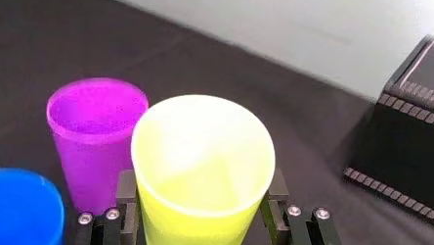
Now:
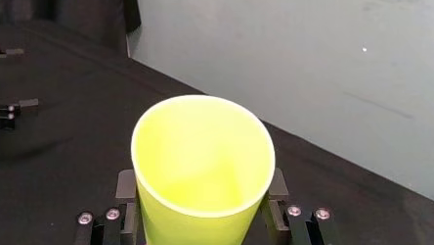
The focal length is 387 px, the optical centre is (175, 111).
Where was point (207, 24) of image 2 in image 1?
out of view
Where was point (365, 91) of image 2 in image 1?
[308, 17]
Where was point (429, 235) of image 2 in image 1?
[350, 116]
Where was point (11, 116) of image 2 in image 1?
out of view
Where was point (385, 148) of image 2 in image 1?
[326, 73]
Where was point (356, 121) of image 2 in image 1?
[300, 48]
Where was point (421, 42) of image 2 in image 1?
out of view
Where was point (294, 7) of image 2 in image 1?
out of view
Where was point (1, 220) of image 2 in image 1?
out of view
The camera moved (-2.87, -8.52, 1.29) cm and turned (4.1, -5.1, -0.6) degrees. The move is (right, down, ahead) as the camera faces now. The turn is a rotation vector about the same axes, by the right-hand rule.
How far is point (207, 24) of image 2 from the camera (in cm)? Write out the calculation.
Match in image 1: out of view, so can't triangulate
Depth by eye ≈ 90.1 cm
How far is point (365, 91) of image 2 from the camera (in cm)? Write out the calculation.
Match in image 1: (308, 17)
Lens distortion: small
Corrected for the turn = (308, 17) rotated by (-4.1, 5.1, 0.6) degrees = (346, 45)
Disparity in y = 45 − 91 = -46 px
Pixels from centre = 45 − 111 = -66 px
Depth = (focal length × move down − pixels from centre × move ahead) ÷ disparity = (387 × (-8.52) − (-66) × 1.29) ÷ (-46) = (-3297.24 − (-85.14)) ÷ (-46) = -3212.1 ÷ (-46) = 69.8 cm
